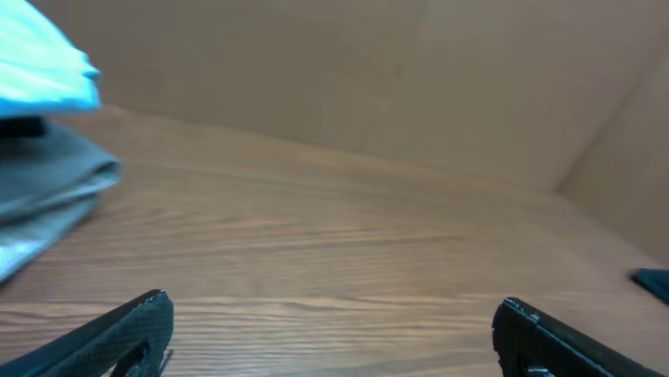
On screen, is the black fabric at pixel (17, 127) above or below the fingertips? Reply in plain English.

The black fabric at pixel (17, 127) appears above the fingertips in the camera image.

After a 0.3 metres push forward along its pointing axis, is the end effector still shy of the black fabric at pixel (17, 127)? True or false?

False.

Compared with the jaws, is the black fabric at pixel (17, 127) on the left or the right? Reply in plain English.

To line up with the black fabric at pixel (17, 127), the gripper must shift left.

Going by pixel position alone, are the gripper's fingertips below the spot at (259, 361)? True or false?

False.

